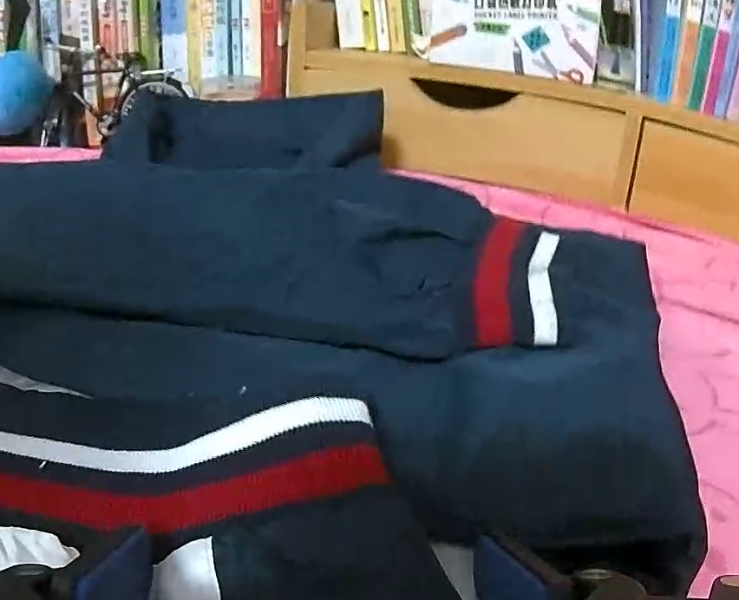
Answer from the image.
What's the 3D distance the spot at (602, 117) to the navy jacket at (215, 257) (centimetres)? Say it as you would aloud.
Twenty-nine centimetres.

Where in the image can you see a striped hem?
(94, 476)

